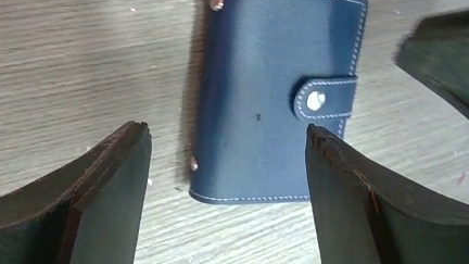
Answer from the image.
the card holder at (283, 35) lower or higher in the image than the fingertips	higher
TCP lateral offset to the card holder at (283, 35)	0.025 m to the right
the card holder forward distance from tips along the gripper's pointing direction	0.056 m
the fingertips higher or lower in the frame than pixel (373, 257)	higher
